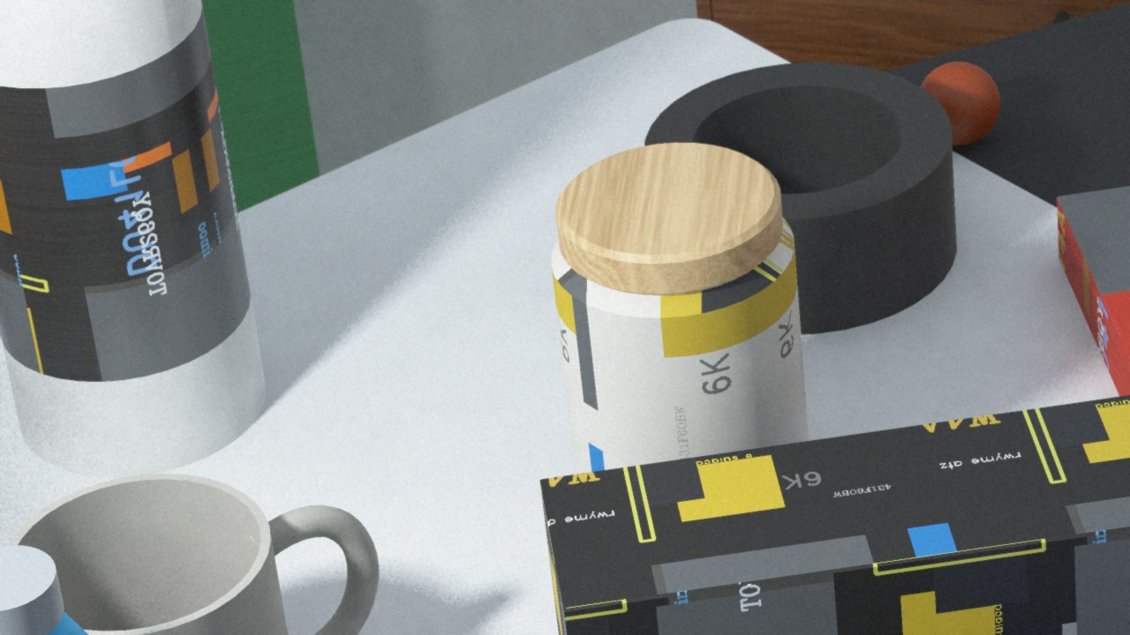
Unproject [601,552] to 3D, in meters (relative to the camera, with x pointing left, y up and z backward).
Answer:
(-0.011, -0.070, -1.137)

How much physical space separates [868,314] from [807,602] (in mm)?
247

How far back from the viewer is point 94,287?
1277mm

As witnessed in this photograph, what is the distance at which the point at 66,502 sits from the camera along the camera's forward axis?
116.5cm

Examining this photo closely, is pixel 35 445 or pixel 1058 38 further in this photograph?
pixel 1058 38

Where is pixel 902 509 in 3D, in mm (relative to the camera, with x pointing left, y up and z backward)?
(-101, -57, -1140)

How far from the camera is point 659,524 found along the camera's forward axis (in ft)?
3.759

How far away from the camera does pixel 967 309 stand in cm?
135.7

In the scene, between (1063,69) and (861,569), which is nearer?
(861,569)

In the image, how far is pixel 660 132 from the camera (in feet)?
4.548

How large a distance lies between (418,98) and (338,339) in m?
1.631

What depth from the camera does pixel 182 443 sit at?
131.7 cm

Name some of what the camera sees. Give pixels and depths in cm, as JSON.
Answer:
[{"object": "jar", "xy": [677, 308], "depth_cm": 118.9}]

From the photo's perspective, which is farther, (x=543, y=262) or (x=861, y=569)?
(x=543, y=262)

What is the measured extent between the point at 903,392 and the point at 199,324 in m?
0.242

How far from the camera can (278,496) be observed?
1301 mm

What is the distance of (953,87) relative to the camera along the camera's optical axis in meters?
1.432

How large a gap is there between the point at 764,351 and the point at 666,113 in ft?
0.687
